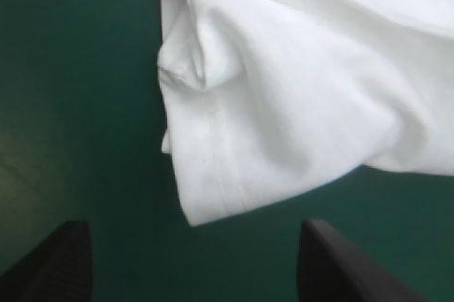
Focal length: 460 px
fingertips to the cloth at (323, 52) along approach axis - 3.2 in
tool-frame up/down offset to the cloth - Up: 1.4 in
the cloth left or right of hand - Right
